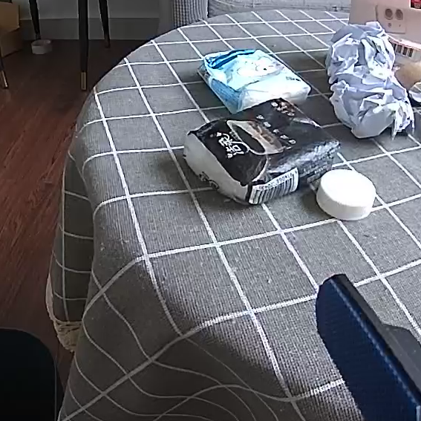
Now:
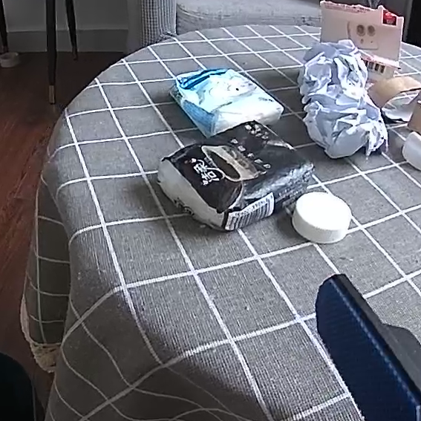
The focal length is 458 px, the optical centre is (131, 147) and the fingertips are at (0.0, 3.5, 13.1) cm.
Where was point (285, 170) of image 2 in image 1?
[310, 146]
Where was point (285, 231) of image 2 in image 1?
[309, 206]
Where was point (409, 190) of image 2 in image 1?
out of view
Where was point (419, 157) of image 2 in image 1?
out of view
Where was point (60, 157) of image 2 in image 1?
[87, 132]
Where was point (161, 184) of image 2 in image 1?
[187, 158]
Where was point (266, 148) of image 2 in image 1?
[292, 125]
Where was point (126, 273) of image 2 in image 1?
[149, 244]
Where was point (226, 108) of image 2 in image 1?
[253, 86]
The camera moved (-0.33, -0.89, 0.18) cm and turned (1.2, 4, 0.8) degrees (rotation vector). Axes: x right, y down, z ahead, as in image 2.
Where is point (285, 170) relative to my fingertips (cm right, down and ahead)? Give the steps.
Same point in image 1: (310, 146)
Lens distortion: noticeable, but triangulation still works here
Corrected for the turn = (310, 146) rotated by (-1.2, -4, -0.8) degrees = (274, 153)
Disparity in y = 153 − 170 = -17 px
Pixels from centre = 153 − 147 = 6 px
Depth = (focal length × move down − pixels from centre × move ahead) / disparity = (458 × (-0.89) − 6 × 0.18) / (-17) = (-407.62 − 1.08) / (-17) = -408.7 / (-17) = 24.0 cm
Right of the camera ≈ 8.4 cm
Down from the camera ≈ 1.3 cm
From the fingertips = (right, down, depth) − fingertips = (8.4, 1.3, 24.0) − (0.0, 3.5, 13.1) = (8.4, -2.2, 10.9) cm
If I closed now, would that point be between the fingertips? no
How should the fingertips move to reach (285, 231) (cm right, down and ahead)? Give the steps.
Same point in image 1: (309, 206)
Lens distortion: noticeable, but triangulation still works here
Corrected for the turn = (309, 206) rotated by (-1.2, -4, -0.8) degrees = (274, 212)
Disparity in y = 212 − 231 = -19 px
Pixels from centre = 212 − 147 = 65 px
Depth = (focal length × move down − pixels from centre × move ahead) / disparity = (458 × (-0.89) − 65 × 0.18) / (-19) = (-407.62 − 11.7) / (-19) = -419.32 / (-19) = 22.1 cm
Right of the camera ≈ 7.8 cm
Down from the camera ≈ 4.3 cm
From the fingertips = (right, down, depth) − fingertips = (7.8, 4.3, 22.1) − (0.0, 3.5, 13.1) = (7.8, 0.8, 9.0) cm
If I closed now, would that point be between the fingertips? no
